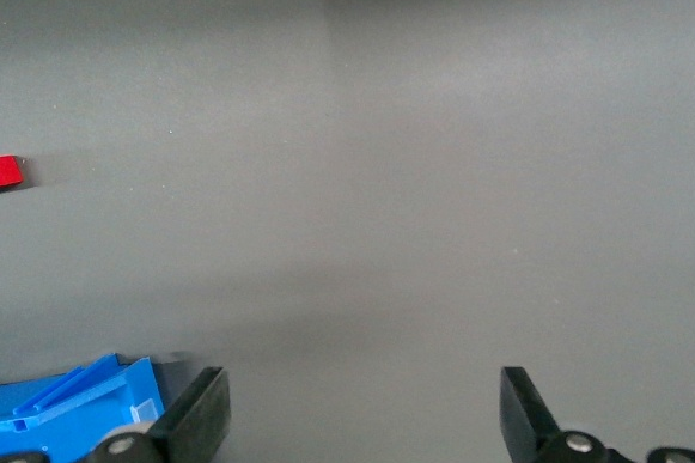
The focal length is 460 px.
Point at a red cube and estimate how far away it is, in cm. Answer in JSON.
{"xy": [10, 171], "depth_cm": 57.0}
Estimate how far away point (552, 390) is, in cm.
61.4
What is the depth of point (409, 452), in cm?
63.9
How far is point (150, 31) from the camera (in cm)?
54.5
